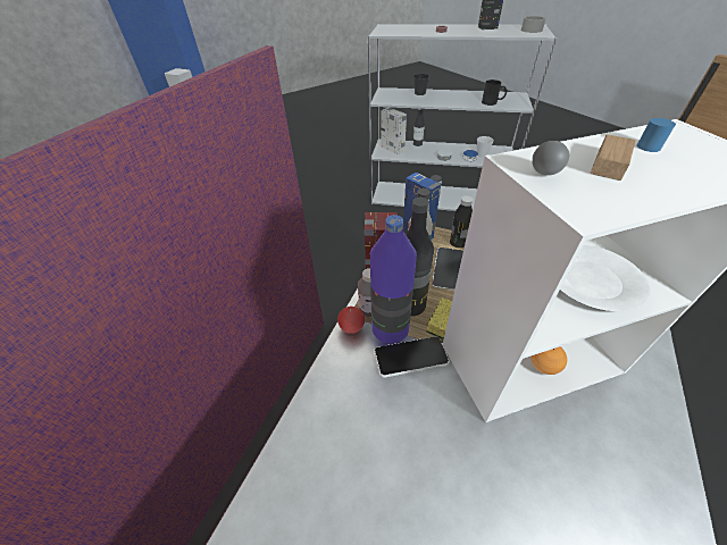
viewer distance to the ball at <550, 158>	16.0 in
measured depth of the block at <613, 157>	16.3 in
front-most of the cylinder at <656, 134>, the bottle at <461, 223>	the cylinder
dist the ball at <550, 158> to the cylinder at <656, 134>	6.8 in
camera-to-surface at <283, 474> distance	24.4 in
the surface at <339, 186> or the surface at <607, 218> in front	the surface at <607, 218>
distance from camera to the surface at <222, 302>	36.9 in
